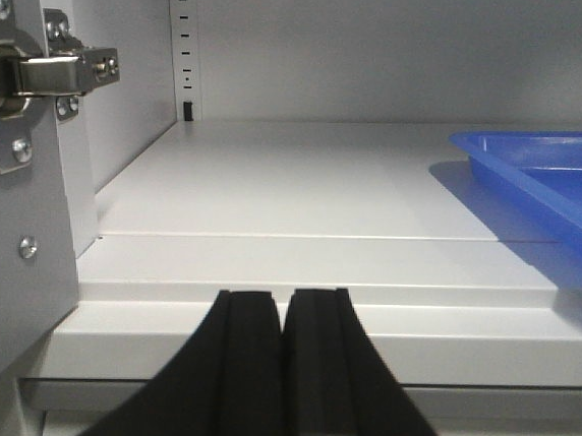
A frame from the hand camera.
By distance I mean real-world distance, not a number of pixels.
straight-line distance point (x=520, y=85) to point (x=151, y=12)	17 in
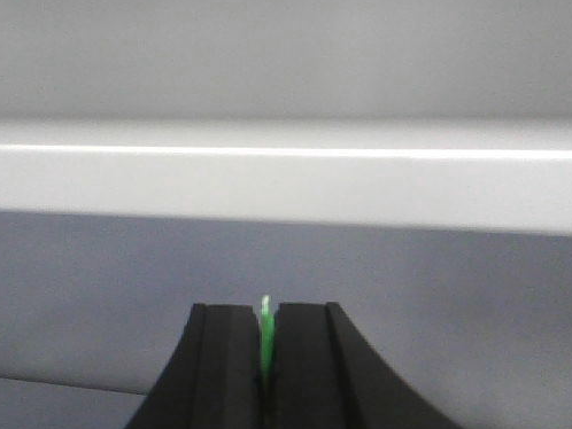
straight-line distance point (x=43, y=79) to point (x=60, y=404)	12 in
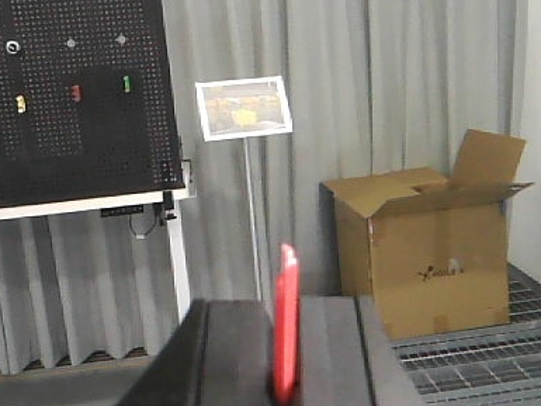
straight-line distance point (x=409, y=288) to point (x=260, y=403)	91 in
